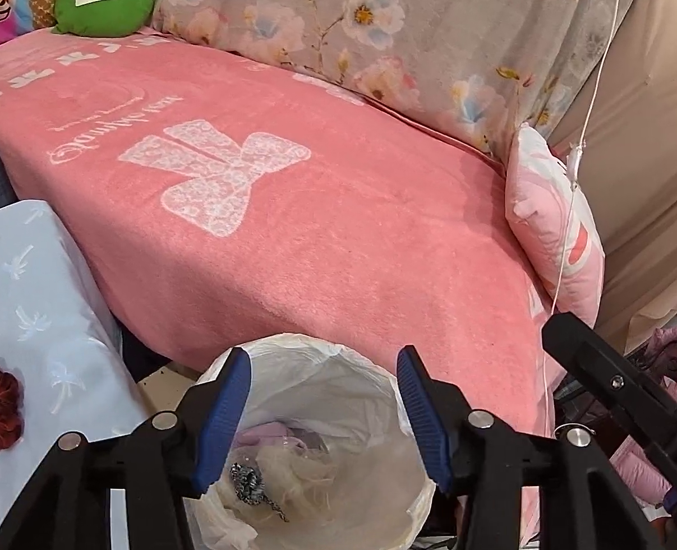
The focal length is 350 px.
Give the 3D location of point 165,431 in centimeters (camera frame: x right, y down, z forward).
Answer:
(-4.5, 4.2, 7.6)

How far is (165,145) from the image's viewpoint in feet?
1.425

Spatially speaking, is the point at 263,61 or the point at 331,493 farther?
the point at 263,61

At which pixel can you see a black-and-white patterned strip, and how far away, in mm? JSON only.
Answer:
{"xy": [253, 482], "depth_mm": 396}

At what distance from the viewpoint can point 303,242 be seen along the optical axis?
0.415 m

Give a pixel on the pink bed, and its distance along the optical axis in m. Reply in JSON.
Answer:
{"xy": [290, 213], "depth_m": 0.439}

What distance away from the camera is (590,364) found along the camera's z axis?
3.73 inches

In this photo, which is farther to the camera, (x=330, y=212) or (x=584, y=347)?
(x=330, y=212)

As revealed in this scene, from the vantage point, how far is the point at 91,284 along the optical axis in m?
0.396

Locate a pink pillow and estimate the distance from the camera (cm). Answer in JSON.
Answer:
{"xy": [559, 230], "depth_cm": 51.0}

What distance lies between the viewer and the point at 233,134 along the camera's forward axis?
512 millimetres

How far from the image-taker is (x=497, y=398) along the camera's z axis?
1.222 ft

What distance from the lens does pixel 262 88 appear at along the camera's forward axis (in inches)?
26.26

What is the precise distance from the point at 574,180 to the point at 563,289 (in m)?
0.212

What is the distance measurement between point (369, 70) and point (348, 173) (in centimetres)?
41.6

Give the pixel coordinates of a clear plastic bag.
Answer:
(312, 465)

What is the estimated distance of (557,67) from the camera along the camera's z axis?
0.575 meters

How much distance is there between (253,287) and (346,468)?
289mm

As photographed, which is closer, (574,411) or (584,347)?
(584,347)

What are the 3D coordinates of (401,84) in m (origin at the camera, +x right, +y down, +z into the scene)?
(0.163, -0.474, 0.762)

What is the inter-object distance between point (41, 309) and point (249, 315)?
0.239 m
